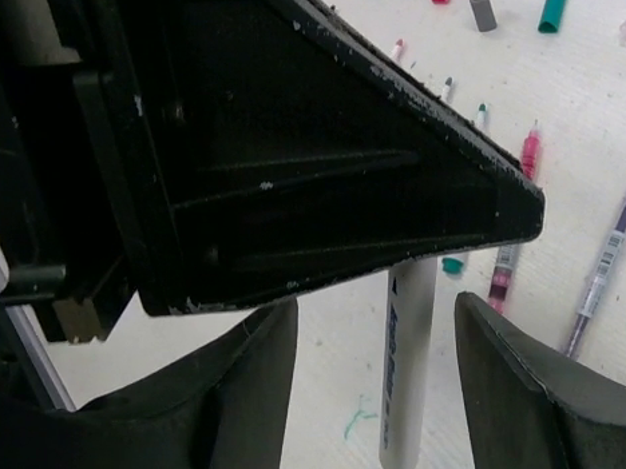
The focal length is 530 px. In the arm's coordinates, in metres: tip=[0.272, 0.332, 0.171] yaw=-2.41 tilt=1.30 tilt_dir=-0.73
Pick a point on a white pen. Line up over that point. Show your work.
White pen: at (401, 388)
Where the gripper would land: (373, 284)
Error right in the image: about 0.004 m
Error up in the image: about -0.028 m
Image right, in the arm's axes = (cos(yaw), sin(yaw)) = (cos(-2.41), sin(-2.41)) = (-0.744, -0.668)
Image up, in the arm's axes = (-sin(yaw), cos(yaw)) = (0.668, -0.744)
Move = error right * image right + error up * image up = 0.004 * (-0.744, -0.668) + (-0.028) * (0.668, -0.744) = (-0.022, 0.018) m
Goal = tip + move = (0.272, 0.332) + (-0.022, 0.018) = (0.250, 0.350) m
Distance to move = sqrt((-0.022)^2 + 0.018^2) = 0.028 m
Already lined up (within 0.02 m)? 0.028 >= 0.02, so no
